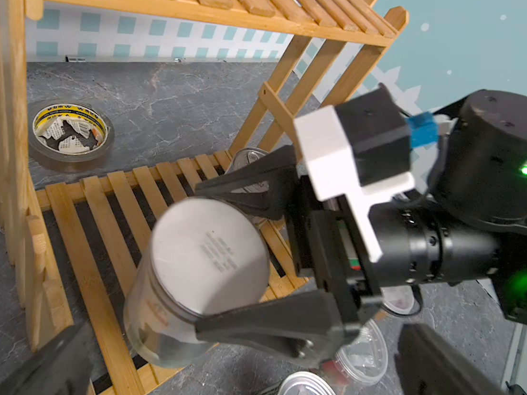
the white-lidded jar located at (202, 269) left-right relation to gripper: left
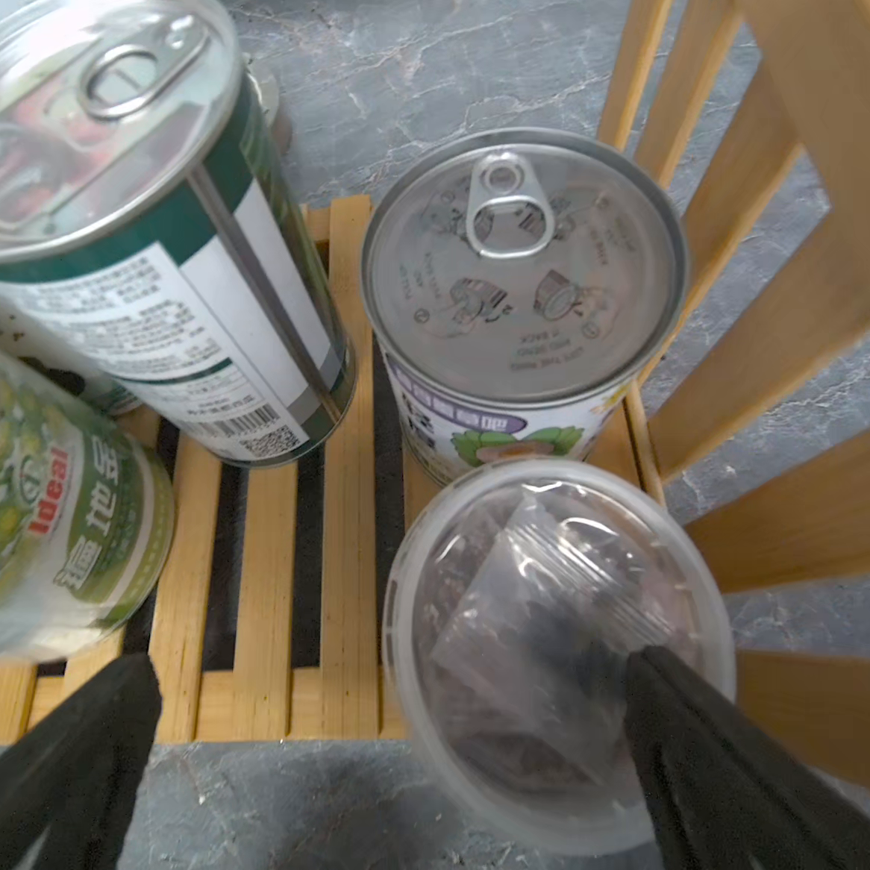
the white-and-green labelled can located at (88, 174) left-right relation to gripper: left
